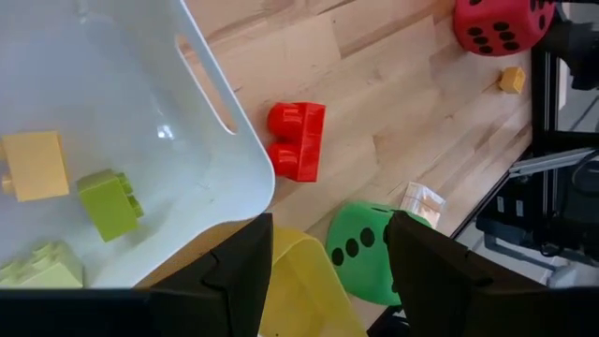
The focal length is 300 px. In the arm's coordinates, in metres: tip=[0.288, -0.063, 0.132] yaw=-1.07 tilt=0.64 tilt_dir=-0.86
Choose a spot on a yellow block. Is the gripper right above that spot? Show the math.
Yellow block: pixel (35, 164)
Going straight down, the gripper lands at: (202, 162)
Offset right in the image ≈ -0.090 m
Offset up in the image ≈ 0.014 m
Image right, in the arm's axes = (cos(yaw), sin(yaw)) = (cos(-1.07), sin(-1.07)) = (0.480, -0.877)
Image up, in the arm's axes = (-sin(yaw), cos(yaw)) = (0.877, 0.480)
Move = offset right × image right + offset up × image up = -0.090 × (0.480, -0.877) + 0.014 × (0.877, 0.480) = (-0.031, 0.086) m
New position = tip + move = (0.288, -0.063) + (-0.031, 0.086) = (0.257, 0.023) m
Distance to move = √((-0.031)² + 0.086²) = 0.091 m
Lined up (within 0.02 m)? 0.091 ≥ 0.02, so no
